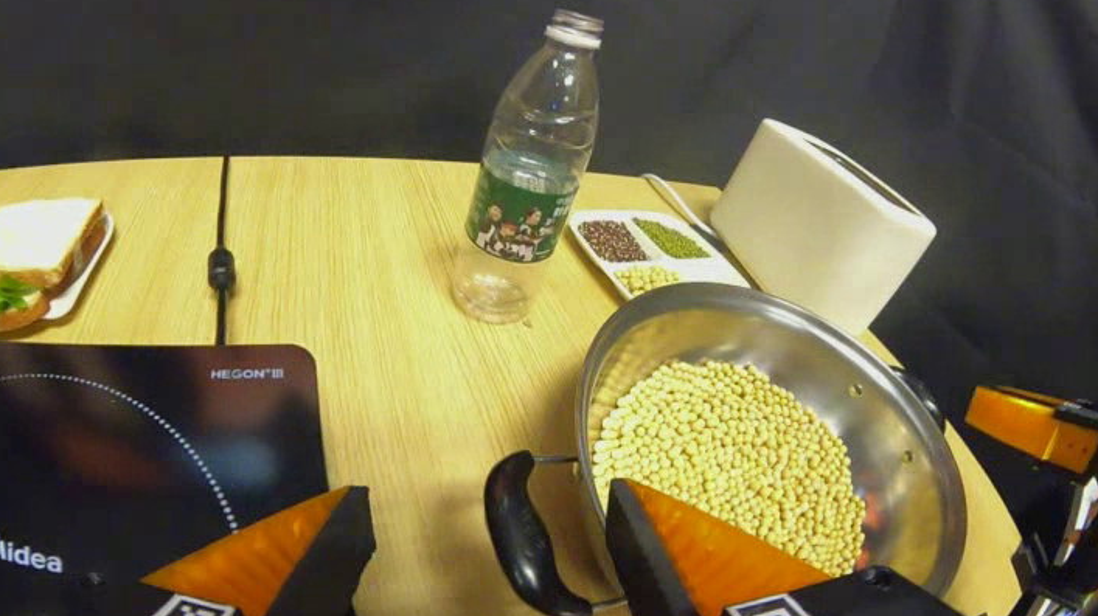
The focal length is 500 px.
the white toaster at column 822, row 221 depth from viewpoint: 36.8 cm
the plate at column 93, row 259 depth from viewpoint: 28.6 cm
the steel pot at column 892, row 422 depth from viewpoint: 25.4 cm
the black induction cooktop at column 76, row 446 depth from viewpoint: 15.2 cm
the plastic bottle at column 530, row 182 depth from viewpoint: 28.5 cm
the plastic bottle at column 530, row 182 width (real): 6.1 cm
